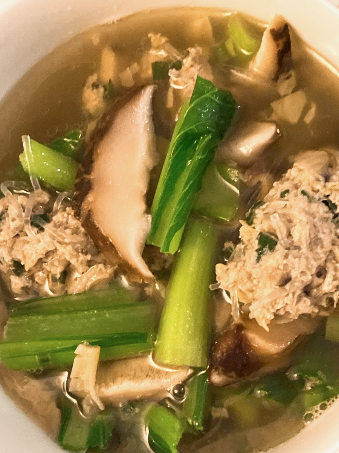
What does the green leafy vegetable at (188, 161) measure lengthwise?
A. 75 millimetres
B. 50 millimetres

B

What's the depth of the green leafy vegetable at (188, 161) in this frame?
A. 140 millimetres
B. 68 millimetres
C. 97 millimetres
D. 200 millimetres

D

